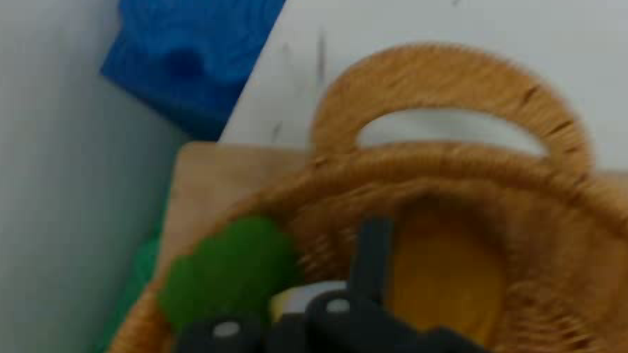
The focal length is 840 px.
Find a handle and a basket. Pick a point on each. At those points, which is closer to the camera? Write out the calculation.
Handle: at (409, 76), depth: about 29.6 cm
Basket: at (609, 290), depth: about 35.6 cm
Comparison: 29.6 < 35.6
Answer: handle
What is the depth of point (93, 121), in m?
0.564
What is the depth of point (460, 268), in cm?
33.7
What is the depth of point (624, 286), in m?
0.349
